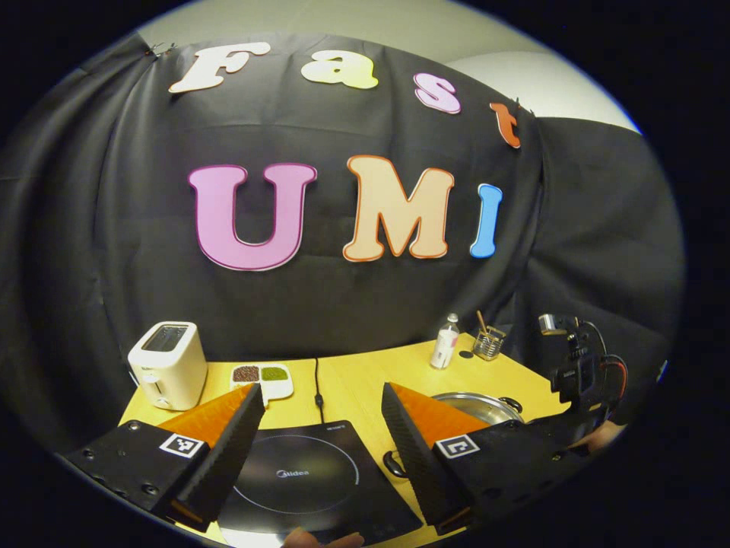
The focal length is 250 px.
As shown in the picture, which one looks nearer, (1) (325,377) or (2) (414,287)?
(1) (325,377)

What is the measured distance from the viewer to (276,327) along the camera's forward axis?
62.9 centimetres

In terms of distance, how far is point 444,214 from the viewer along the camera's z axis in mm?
663

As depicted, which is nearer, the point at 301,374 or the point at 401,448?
the point at 401,448

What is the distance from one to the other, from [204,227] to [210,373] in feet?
1.46

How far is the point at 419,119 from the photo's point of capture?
0.57 m

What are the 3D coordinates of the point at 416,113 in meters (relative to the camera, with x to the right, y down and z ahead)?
(0.178, -0.532, 0.563)

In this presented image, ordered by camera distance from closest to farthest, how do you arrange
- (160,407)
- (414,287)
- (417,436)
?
1. (417,436)
2. (160,407)
3. (414,287)

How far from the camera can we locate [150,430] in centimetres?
4.6

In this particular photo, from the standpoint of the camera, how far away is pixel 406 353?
74.0 centimetres

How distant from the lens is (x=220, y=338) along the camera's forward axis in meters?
0.59

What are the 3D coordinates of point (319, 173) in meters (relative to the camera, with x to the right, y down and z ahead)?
(-0.102, -0.277, 0.539)

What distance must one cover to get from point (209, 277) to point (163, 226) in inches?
8.18

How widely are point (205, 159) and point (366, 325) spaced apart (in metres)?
0.69

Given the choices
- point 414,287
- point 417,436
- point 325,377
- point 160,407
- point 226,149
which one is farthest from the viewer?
point 414,287

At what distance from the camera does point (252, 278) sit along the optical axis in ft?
1.88

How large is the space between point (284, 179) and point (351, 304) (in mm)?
413

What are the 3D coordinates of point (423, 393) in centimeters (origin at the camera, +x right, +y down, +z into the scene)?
(16.2, 34.0, 54.3)

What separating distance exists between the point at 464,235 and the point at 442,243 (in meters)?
0.10

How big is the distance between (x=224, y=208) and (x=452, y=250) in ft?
2.15

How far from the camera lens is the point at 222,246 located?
1.728 ft

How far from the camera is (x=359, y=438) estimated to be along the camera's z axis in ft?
1.12

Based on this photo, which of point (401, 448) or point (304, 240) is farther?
point (304, 240)
